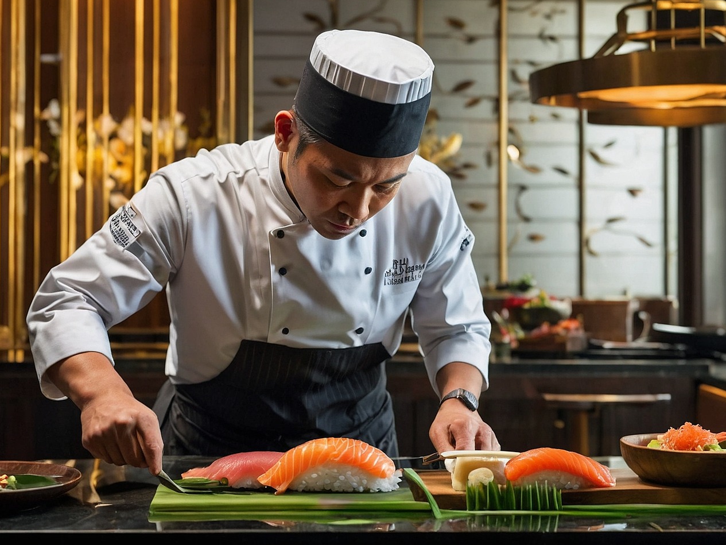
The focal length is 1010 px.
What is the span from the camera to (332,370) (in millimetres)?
2030

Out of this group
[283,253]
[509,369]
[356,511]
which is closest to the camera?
[356,511]

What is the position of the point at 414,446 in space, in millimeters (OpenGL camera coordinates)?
(182, -616, -3596)

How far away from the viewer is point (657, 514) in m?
1.39

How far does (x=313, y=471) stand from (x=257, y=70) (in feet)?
17.4

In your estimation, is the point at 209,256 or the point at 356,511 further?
the point at 209,256

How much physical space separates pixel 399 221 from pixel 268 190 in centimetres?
27

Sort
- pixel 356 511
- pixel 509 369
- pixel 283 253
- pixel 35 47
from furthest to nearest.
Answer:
pixel 35 47
pixel 509 369
pixel 283 253
pixel 356 511

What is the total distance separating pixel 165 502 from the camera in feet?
4.60

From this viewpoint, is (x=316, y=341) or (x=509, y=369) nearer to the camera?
(x=316, y=341)

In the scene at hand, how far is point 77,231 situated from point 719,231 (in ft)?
13.8

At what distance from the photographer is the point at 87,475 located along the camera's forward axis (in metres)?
1.65

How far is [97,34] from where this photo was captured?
20.9 ft

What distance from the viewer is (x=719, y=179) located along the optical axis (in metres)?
6.77

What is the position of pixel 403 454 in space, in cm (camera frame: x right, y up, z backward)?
(14, -63, -354)

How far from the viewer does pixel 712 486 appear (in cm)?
145

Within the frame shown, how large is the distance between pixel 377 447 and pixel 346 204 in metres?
0.72

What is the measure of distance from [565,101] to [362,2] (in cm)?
416

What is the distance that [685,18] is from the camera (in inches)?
251

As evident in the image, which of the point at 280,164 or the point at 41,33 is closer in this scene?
the point at 280,164

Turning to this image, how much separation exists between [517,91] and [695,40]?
115 cm

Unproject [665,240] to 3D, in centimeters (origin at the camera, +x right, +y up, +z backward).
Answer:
(202, 21, -671)

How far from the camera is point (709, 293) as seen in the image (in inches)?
264
